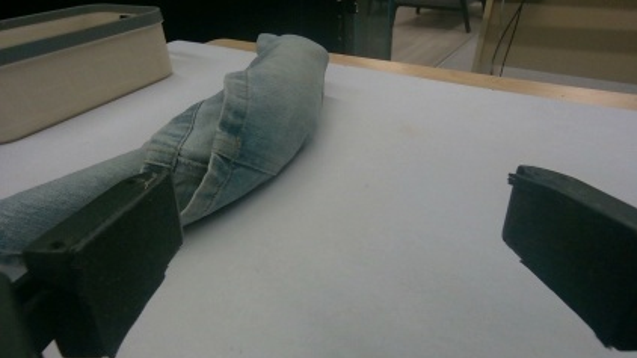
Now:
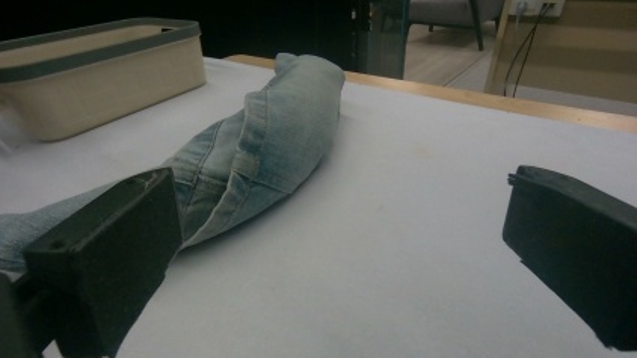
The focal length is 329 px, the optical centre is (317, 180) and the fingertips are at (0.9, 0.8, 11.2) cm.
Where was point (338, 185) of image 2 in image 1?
[324, 165]
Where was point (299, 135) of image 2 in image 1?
[281, 115]
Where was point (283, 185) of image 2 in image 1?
[266, 166]
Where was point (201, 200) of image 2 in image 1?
[182, 182]
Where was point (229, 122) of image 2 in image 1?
[208, 103]
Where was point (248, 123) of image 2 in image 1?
[228, 103]
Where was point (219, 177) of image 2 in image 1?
[199, 159]
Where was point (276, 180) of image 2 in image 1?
[260, 161]
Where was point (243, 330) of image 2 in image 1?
[229, 311]
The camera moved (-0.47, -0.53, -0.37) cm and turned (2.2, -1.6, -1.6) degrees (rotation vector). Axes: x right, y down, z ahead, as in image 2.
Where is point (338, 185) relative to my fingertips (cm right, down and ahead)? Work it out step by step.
Match in image 1: (324, 165)
Lens distortion: small
With the camera's turn undone = (324, 165) rotated by (-2.2, 1.6, 1.6) degrees = (333, 178)
Parallax in y = 178 - 185 = -7 px, too small to triangulate
Depth by eye ≈ 28.6 cm
Right of the camera = (x - centre x) × depth / focal length = (338 - 317) × 28.6 / 329 = 1.8 cm
Down from the camera = (y - centre y) × depth / focal length = (185 - 180) × 28.6 / 329 = 0.4 cm
From the fingertips = (right, down, depth) - fingertips = (1.8, 0.4, 28.6) - (0.9, 0.8, 11.2) = (0.9, -0.4, 17.4) cm
Between the fingers? no
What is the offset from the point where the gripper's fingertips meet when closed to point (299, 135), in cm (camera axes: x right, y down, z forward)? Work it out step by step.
Match in image 1: (281, 115)
Lens distortion: small
With the camera's turn undone = (281, 115) rotated by (-2.2, 1.6, 1.6) degrees = (292, 127)
Parallax in y = 127 - 135 = -8 px, too small to triangulate
Depth by eye ≈ 26.2 cm
Right of the camera = (x - centre x) × depth / focal length = (299 - 317) × 26.2 / 329 = -1.4 cm
Down from the camera = (y - centre y) × depth / focal length = (135 - 180) × 26.2 / 329 = -3.6 cm
From the fingertips = (right, down, depth) - fingertips = (-1.4, -3.6, 26.2) - (0.9, 0.8, 11.2) = (-2.3, -4.4, 15.0) cm
Between the fingers? no
